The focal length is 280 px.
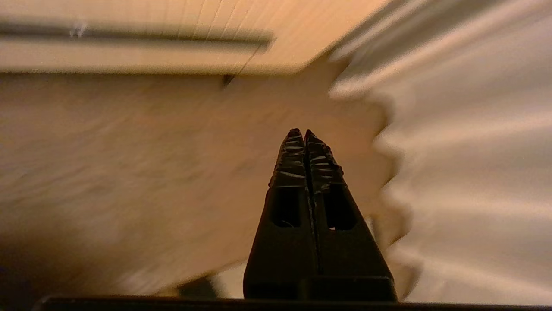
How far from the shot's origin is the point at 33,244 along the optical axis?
0.506 meters

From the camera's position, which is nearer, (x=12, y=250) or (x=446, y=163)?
(x=12, y=250)

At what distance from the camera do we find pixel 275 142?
2.442ft

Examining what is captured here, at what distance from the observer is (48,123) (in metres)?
0.538

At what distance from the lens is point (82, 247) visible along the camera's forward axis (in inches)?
21.10

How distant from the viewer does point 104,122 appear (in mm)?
579

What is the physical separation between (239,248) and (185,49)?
0.451 meters

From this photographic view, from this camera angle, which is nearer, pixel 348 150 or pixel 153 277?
pixel 153 277

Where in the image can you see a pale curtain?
(465, 150)

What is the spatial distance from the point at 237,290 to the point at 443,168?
611 millimetres

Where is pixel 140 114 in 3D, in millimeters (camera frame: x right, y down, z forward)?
(-303, -93, 611)

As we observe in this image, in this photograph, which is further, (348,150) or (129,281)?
(348,150)

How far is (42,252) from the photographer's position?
0.510m

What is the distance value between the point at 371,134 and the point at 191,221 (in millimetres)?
604

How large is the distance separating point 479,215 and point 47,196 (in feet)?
3.087

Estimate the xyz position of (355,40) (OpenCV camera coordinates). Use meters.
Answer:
(0.213, -0.314, 0.748)

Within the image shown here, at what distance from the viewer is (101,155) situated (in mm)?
569

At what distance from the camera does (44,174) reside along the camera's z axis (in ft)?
1.723
